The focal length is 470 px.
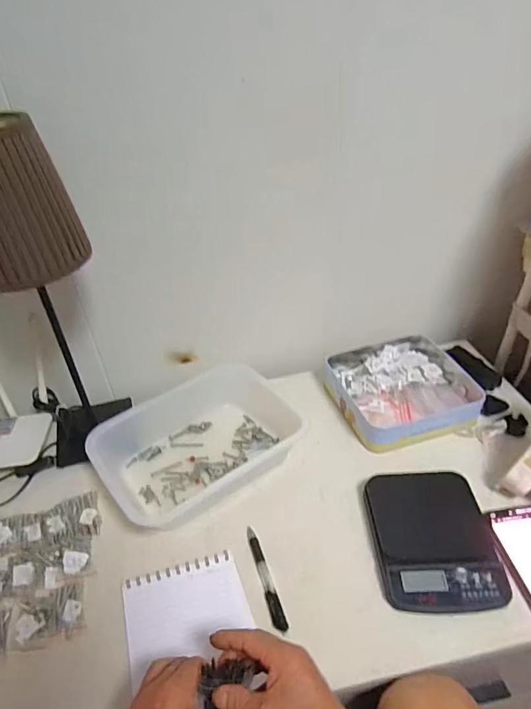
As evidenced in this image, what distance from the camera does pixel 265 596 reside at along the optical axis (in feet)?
1.700

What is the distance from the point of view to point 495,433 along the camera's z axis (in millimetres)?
699

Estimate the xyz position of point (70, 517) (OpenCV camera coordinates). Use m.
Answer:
(-0.264, 0.220, 0.588)

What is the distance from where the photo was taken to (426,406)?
73.8 centimetres

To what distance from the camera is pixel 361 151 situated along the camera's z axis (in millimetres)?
779

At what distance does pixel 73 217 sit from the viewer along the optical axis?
53.9cm

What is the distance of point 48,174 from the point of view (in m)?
0.505

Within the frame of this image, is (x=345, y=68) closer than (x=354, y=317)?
Yes

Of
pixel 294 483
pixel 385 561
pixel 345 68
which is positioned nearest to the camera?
pixel 385 561

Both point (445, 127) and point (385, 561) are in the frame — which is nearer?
point (385, 561)

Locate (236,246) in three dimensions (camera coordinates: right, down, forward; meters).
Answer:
(-0.051, -0.173, 0.800)

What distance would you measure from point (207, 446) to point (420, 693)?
41.2 centimetres

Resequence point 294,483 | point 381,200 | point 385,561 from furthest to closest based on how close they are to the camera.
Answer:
point 381,200 → point 294,483 → point 385,561

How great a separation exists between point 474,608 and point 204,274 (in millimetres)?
603

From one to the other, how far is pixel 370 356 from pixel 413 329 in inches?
4.17

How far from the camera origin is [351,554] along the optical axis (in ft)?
1.849

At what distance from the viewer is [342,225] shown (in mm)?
819

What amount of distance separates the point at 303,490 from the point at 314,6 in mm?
640

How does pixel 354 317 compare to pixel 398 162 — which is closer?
pixel 398 162

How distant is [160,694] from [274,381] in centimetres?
55.0

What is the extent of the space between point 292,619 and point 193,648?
116 millimetres

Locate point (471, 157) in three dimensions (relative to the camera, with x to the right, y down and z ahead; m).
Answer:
(0.305, -0.288, 0.779)

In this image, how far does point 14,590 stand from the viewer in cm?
51.1
